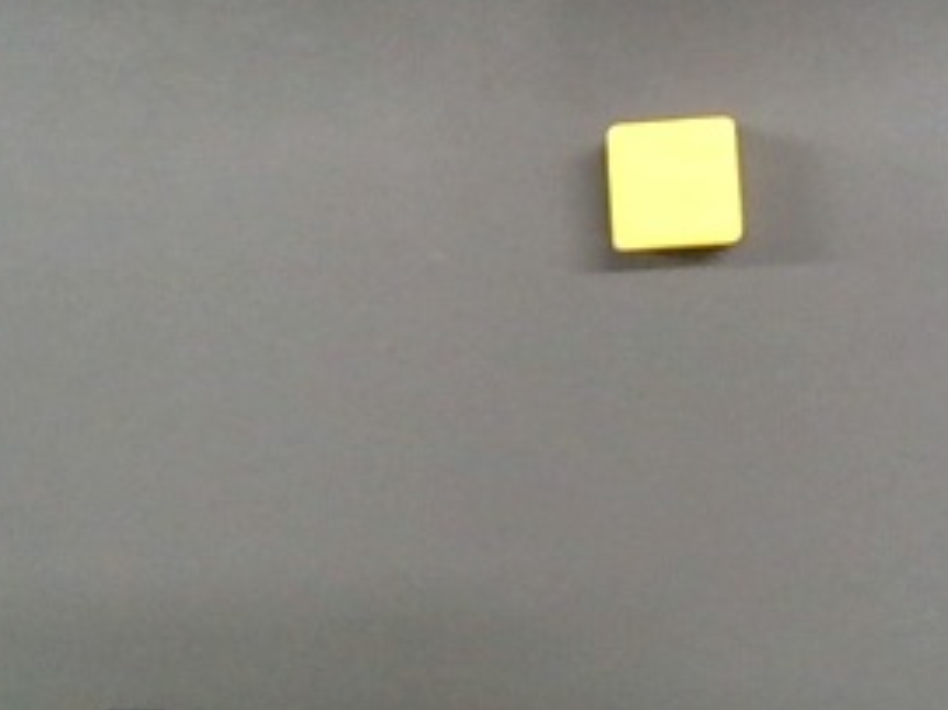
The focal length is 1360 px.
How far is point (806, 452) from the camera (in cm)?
58.2
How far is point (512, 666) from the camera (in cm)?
59.7
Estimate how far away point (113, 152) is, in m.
0.60
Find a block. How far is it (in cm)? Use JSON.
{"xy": [673, 169], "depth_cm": 53.5}
